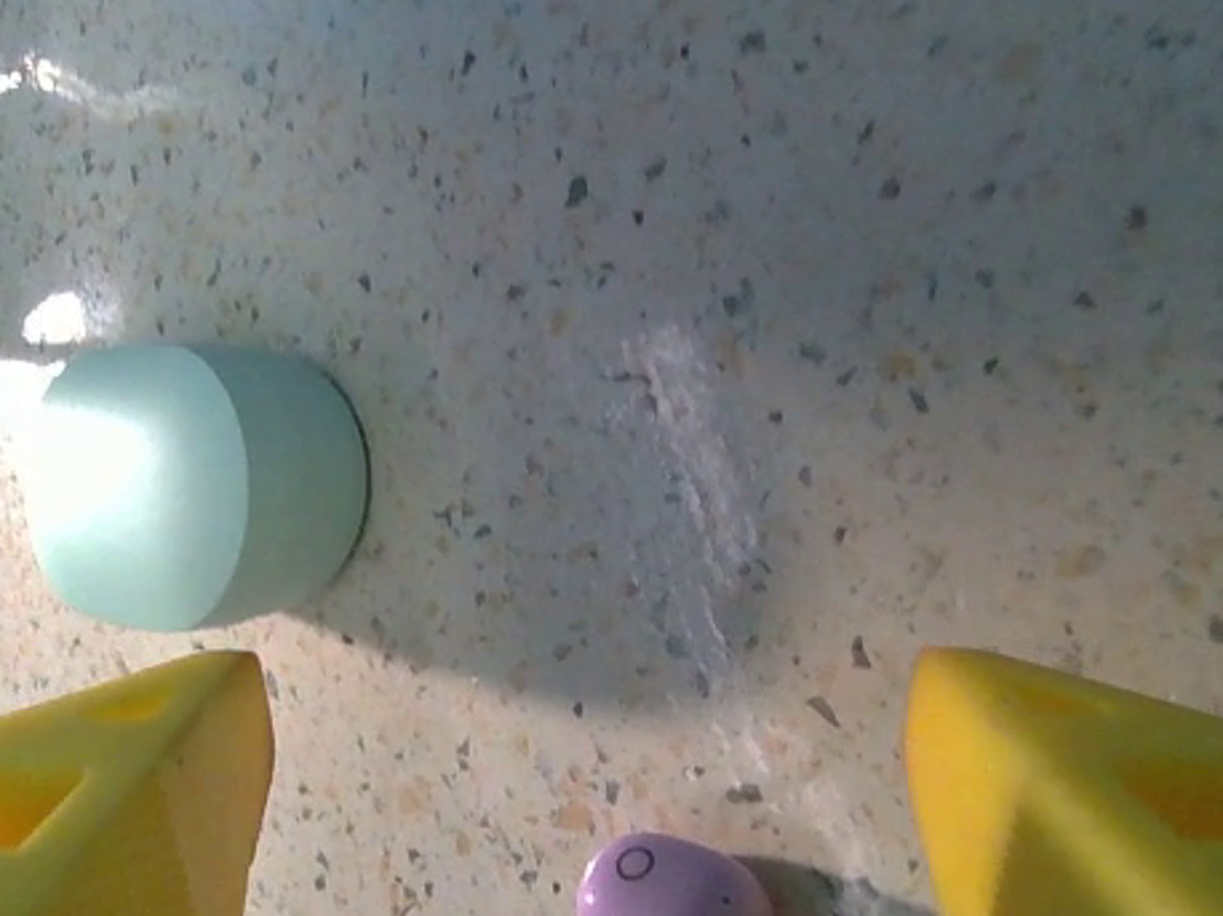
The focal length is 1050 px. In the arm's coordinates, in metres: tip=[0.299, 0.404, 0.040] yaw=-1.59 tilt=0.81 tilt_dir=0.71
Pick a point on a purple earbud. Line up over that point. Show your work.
Purple earbud: at (652, 890)
Going straight down, the gripper lands at: (734, 648)
Error right in the picture ≈ -0.005 m
Error up in the picture ≈ -0.024 m
Picture right, in the arm's axes = (cos(yaw), sin(yaw)) = (cos(-1.59), sin(-1.59)) = (-0.019, -1.000)
Picture up, in the arm's axes = (-sin(yaw), cos(yaw)) = (1.000, -0.019)
Move = error right × picture right + error up × picture up = -0.005 × (-0.019, -1.000) + (-0.024) × (1.000, -0.019) = (-0.024, 0.005) m
Target = tip + move = (0.299, 0.404) + (-0.024, 0.005) = (0.275, 0.409) m
Length of the move = √((-0.024)² + 0.005²) = 0.025 m
Lined up before the move (within 0.02 m)? 0.025 ≥ 0.02, so no
